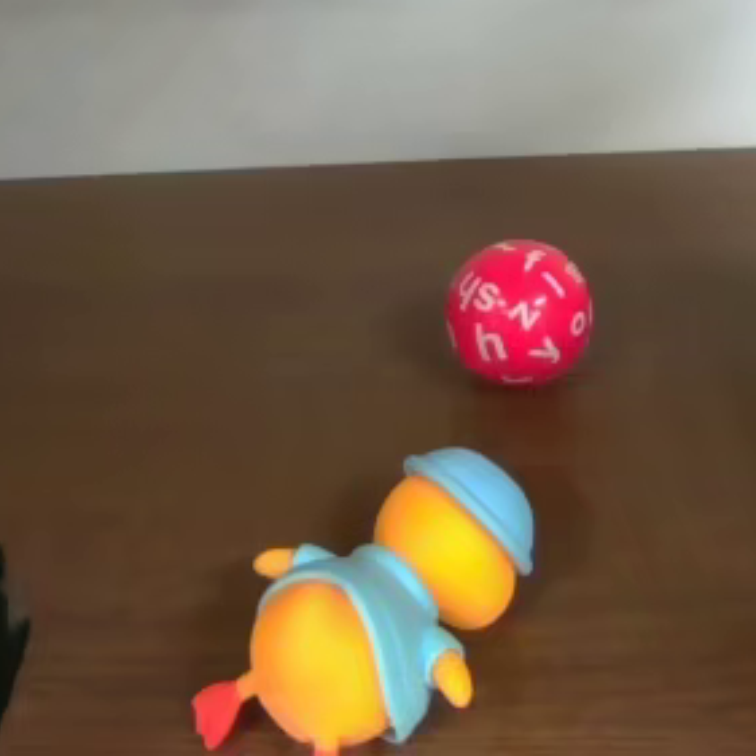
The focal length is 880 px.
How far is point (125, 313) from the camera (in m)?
0.479
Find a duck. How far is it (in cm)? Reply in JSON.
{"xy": [351, 647], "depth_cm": 23.7}
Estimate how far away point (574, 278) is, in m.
0.380
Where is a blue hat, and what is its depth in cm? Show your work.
Position in the image: (472, 477)
Edges: (433, 452), (532, 539)
Span in the image = √((532 − 433)² + (539 − 452)²) = 132 px
Actual span ≈ 4.3 cm
Depth = focal length × actual span ÷ span in the image = 880 × 4.3 ÷ 132 = 28.7 cm
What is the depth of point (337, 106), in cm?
62.6
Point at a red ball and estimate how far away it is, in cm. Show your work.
Position in the image: (520, 310)
Edges: (447, 312), (590, 312)
Span in the image = 590 − 447 = 143 px
Actual span ≈ 6.2 cm
Depth = focal length × actual span ÷ span in the image = 880 × 6.2 ÷ 143 = 38.2 cm
